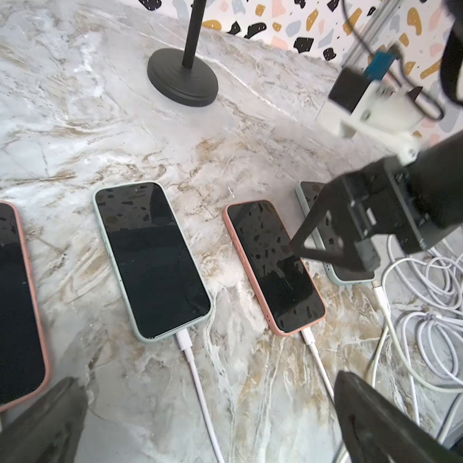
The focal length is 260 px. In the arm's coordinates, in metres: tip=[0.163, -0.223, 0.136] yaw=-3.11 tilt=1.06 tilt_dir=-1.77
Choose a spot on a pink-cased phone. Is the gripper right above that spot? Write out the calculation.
Pink-cased phone: pixel (225, 214)
Where the gripper would land: (147, 399)
Gap right in the picture ≈ 0.067 m
Gap up in the picture ≈ 0.172 m
Picture right, in the arm's axes = (cos(yaw), sin(yaw)) = (cos(-3.11), sin(-3.11)) = (-1.000, -0.032)
Picture up, in the arm's axes = (-sin(yaw), cos(yaw)) = (0.032, -1.000)
Move = gap right × picture right + gap up × picture up = 0.067 × (-1.000, -0.032) + 0.172 × (0.032, -1.000) = (-0.061, -0.174) m
Goal = tip + move = (0.163, -0.223) + (-0.061, -0.174) = (0.102, -0.397) m
Length of the move = √((-0.061)² + (-0.174)²) = 0.184 m
Lined up (within 0.02 m)? 0.184 ≥ 0.02, so no
